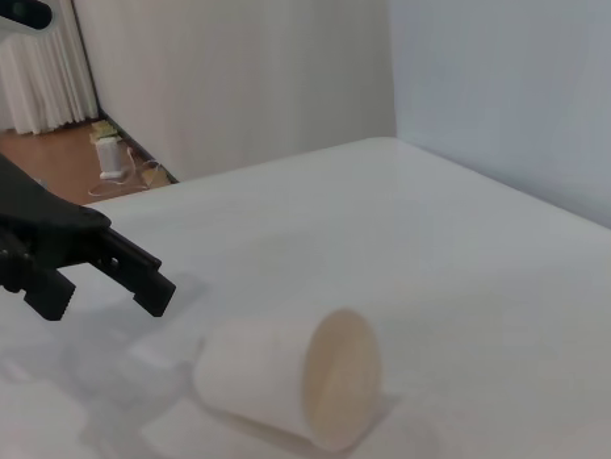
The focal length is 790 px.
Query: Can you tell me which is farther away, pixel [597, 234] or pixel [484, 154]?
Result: pixel [484, 154]
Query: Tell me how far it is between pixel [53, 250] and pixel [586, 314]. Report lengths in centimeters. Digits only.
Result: 32.6
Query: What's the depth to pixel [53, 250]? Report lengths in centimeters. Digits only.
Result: 37.4
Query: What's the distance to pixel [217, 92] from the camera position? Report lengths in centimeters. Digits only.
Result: 180.1
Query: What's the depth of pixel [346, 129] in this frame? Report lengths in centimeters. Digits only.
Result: 127.6
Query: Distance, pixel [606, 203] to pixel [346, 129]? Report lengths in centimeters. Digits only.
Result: 69.7
